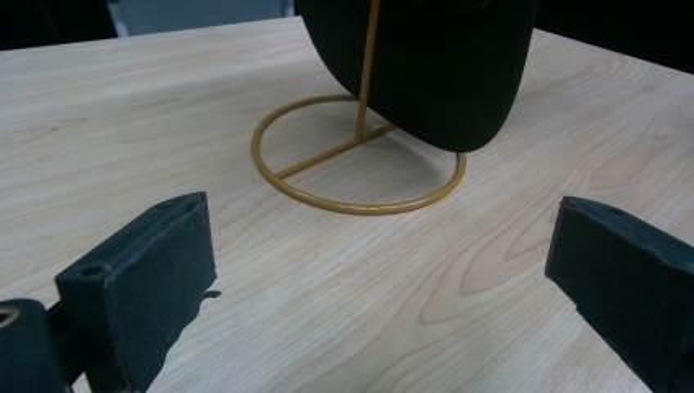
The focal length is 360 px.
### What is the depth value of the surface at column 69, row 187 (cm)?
21.7 cm

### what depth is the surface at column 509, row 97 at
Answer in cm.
18.5 cm

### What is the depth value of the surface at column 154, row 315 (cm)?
6.8 cm

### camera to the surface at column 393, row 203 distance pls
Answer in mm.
218 mm

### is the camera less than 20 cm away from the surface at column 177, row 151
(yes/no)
no

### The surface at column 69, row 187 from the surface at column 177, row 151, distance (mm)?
67 mm

